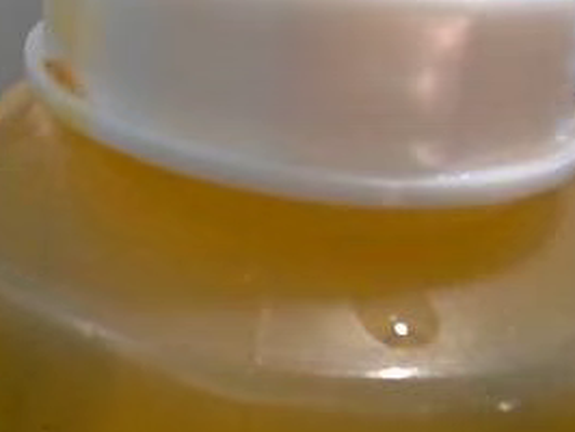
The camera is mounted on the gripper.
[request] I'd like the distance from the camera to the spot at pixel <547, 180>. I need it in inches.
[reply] 2.5 in or so.
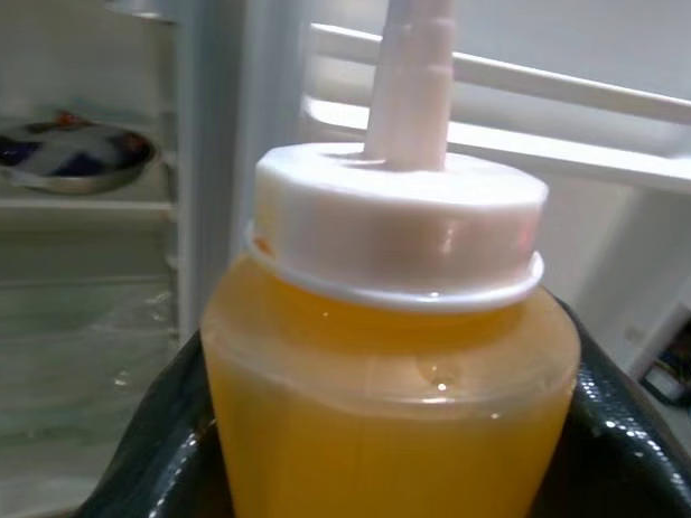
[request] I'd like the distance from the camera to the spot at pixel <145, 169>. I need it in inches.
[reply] 18.5 in or so.
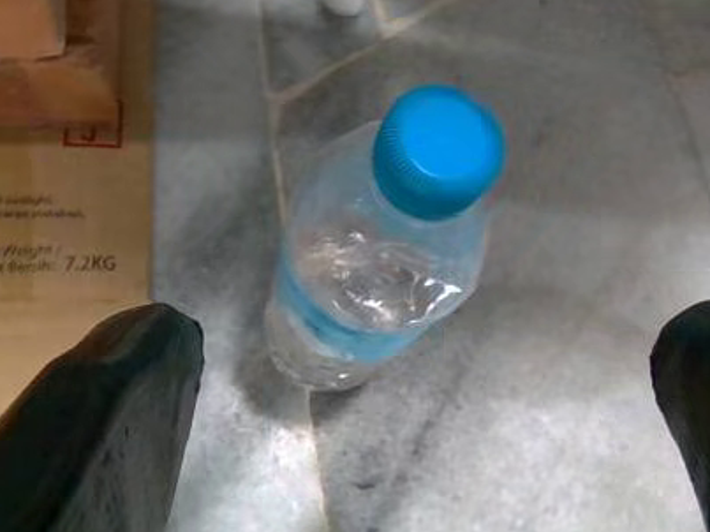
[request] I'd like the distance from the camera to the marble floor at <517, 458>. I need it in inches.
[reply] 16.1 in or so.
